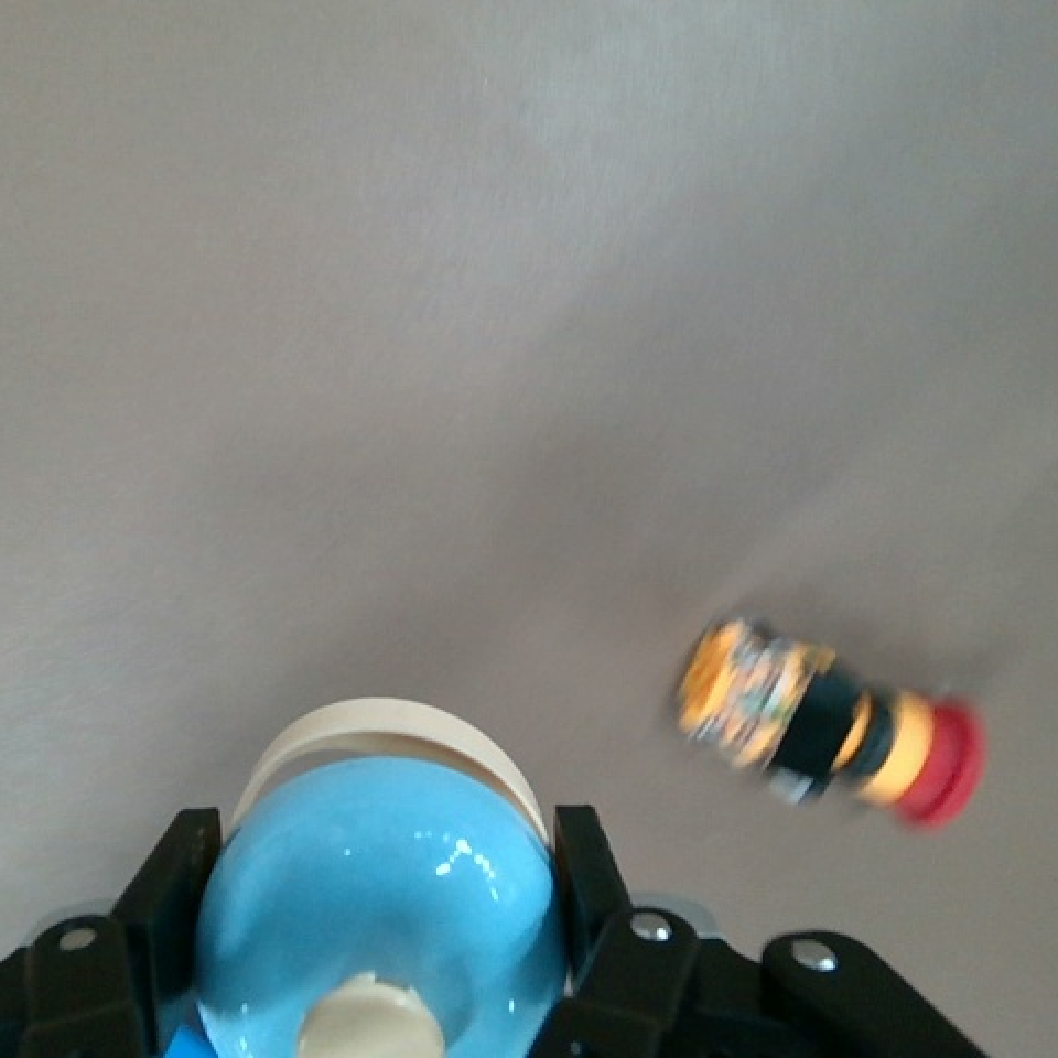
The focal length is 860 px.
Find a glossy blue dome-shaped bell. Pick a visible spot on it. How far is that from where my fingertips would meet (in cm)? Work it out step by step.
Where the fingertips would meet: pixel (385, 843), depth ~ 16.4 cm
Glossy blue dome-shaped bell: pixel (384, 871), depth ~ 11.4 cm
Forward = object depth - fingertip depth = 11.4 - 16.4 = -5.0 cm
Right of the fingertips ~ 0.3 cm
Down from the fingertips ~ -1.4 cm
Total distance = sqrt(forward**2 + right**2 + down**2) = sqrt((-5.0)**2 + 0.3**2 + (-1.4)**2) = 5.2 cm
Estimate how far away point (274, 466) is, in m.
0.255
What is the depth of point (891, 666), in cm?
26.1
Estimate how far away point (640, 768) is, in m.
0.271
